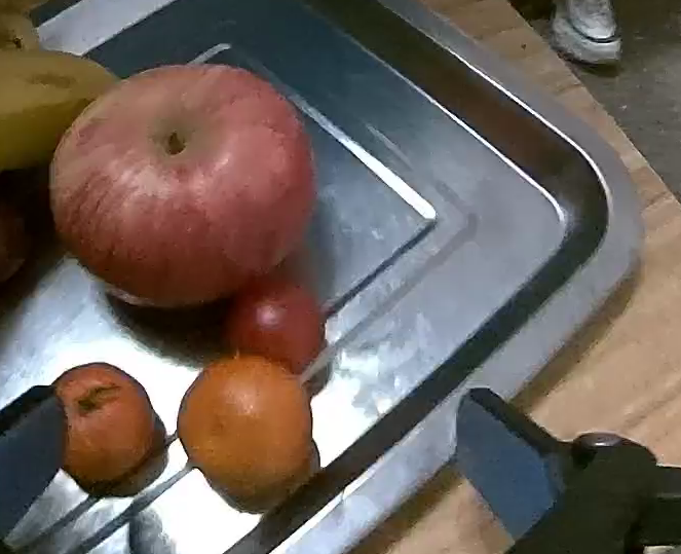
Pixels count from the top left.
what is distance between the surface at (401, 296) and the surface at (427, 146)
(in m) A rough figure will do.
0.05
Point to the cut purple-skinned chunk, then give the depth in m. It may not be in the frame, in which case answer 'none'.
none
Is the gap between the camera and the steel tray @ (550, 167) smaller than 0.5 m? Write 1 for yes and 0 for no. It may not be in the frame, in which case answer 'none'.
1
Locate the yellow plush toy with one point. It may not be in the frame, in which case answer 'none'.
none
